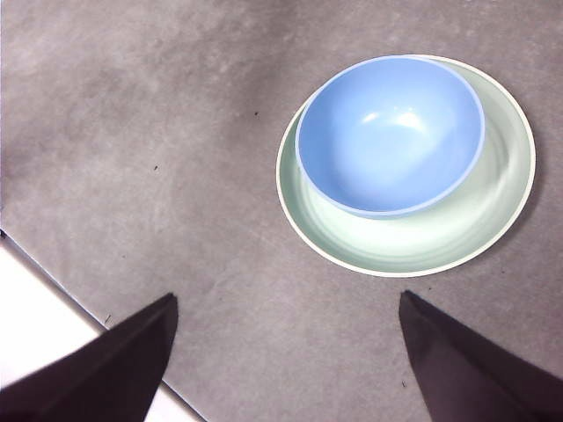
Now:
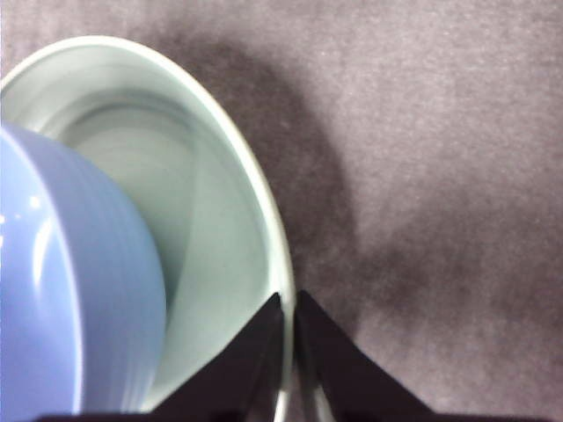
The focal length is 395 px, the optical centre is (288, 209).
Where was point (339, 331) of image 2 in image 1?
on the gripper
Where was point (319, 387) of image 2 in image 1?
on the gripper
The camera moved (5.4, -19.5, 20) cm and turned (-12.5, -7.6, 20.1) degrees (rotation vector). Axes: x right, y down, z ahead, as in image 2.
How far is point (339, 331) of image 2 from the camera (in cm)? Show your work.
In image 1: it moves with the camera, so can't triangulate
Depth ≈ 9.5 cm
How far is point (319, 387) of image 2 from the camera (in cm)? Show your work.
In image 1: it moves with the camera, so can't triangulate
Depth ≈ 8.2 cm
